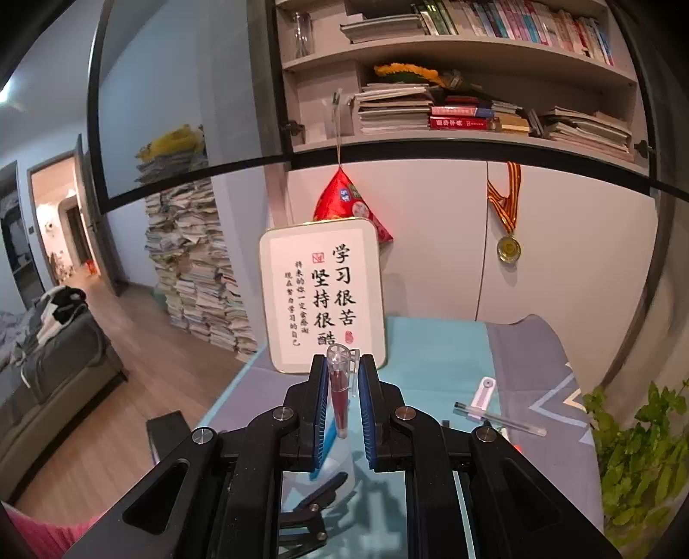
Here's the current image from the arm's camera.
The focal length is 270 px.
Q1. Depth of the surface at column 335, row 155 from the viewer? Roughly is fine.
A1. Roughly 613mm.

Q2. Would the surface at column 407, row 428 be more than 100mm from the camera in this shot?
A2. Nope.

Q3. Estimate the true distance between the surface at column 553, row 271 and the surface at column 392, row 112. Roughly is fine.
A3. Roughly 560mm.

Q4. How far would I have to move to get from the surface at column 114, row 312 to the surface at column 521, row 190 in a straight line? Roughly is fine.
A4. Roughly 3067mm.

Q5. distance camera the surface at column 392, row 112
Roughly is fine.
A5. Roughly 538mm.

Q6. How much distance separates the camera from the surface at column 521, row 190? Roughly is fine.
A6. Roughly 456mm.

